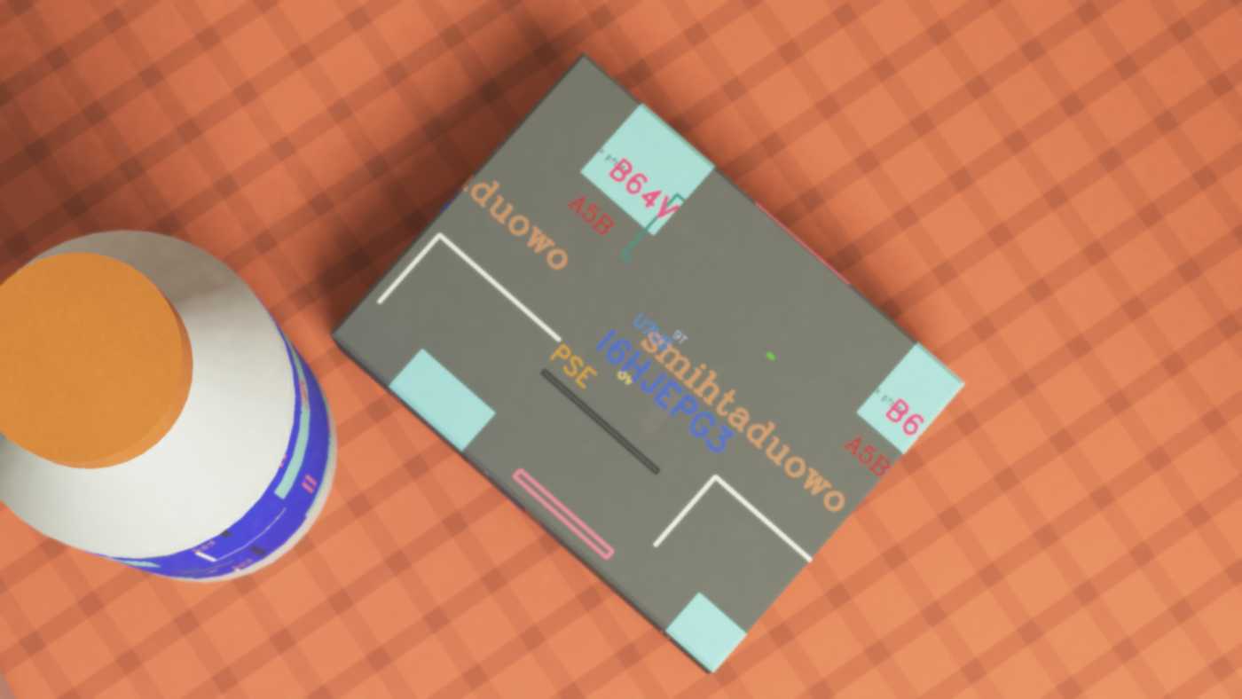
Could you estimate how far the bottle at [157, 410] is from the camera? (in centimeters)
Maybe 44.1 cm.

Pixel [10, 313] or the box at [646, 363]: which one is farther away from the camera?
The box at [646, 363] lies farther out.

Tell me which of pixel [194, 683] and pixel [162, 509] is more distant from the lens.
The farther one is pixel [194, 683].

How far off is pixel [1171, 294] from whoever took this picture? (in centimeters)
Estimated at 59.9 cm.

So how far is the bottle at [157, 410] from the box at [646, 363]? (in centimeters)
About 14.5 cm apart.

